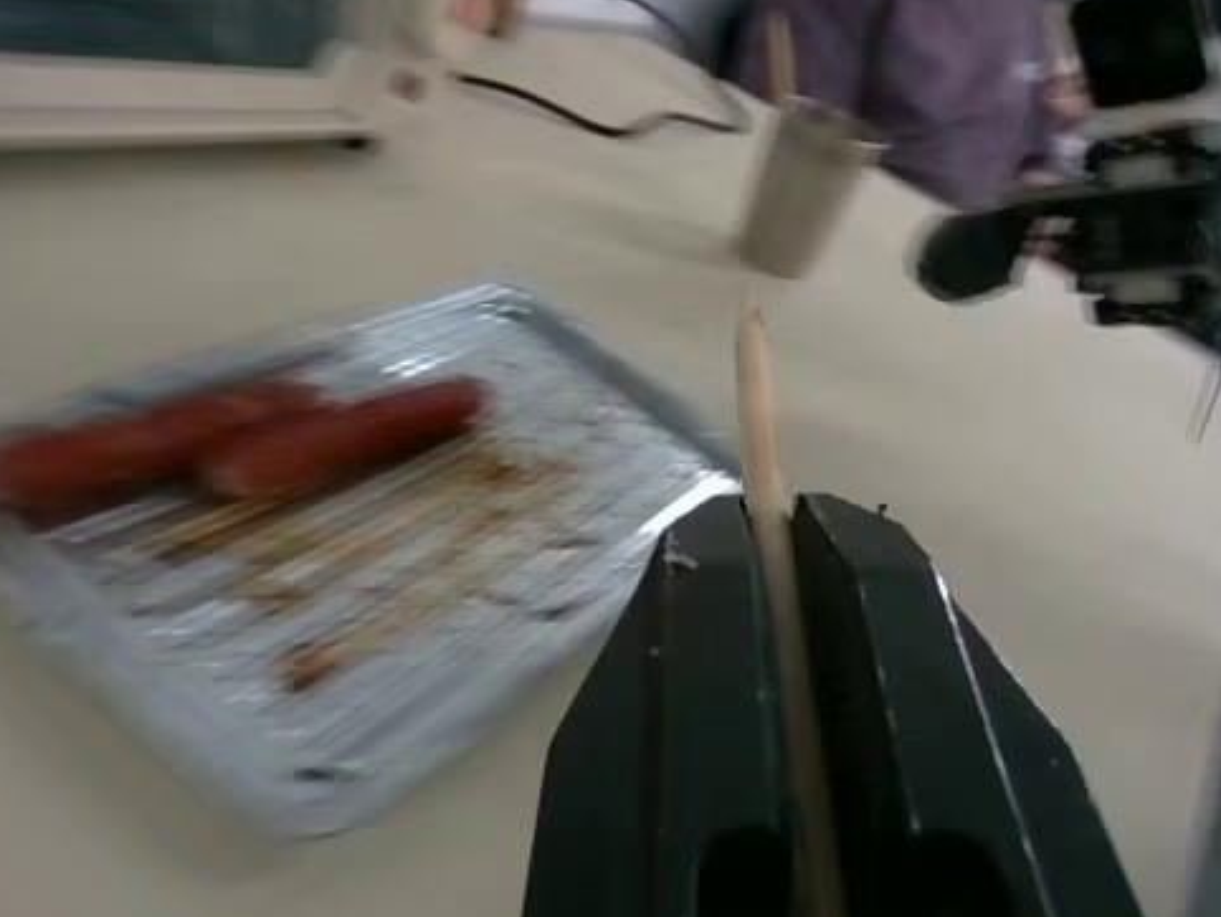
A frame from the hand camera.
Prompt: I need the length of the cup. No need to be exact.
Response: The physical length of the cup comes to roughly 4 inches.

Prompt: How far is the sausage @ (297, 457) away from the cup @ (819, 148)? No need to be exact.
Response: The actual distance between the sausage @ (297, 457) and the cup @ (819, 148) is close to 13 inches.

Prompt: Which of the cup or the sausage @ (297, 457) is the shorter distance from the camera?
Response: For the cup versus the sausage @ (297, 457), closer to the camera is the sausage.

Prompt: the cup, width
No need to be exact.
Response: The estimated width of the cup is 2 inches.

